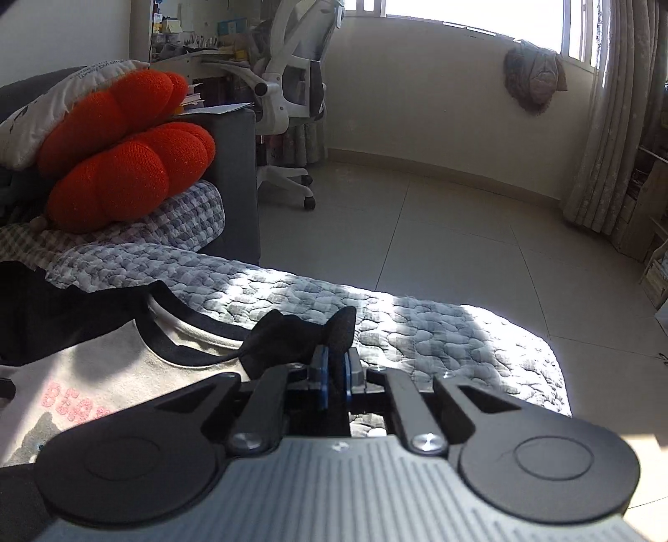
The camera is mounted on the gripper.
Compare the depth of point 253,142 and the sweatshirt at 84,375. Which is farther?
Point 253,142
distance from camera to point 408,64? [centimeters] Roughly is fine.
159 centimeters
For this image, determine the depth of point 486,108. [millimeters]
1581 millimeters
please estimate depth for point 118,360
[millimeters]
209 millimeters
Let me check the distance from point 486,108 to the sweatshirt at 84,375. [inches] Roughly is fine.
84 inches
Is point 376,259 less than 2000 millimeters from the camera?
Yes
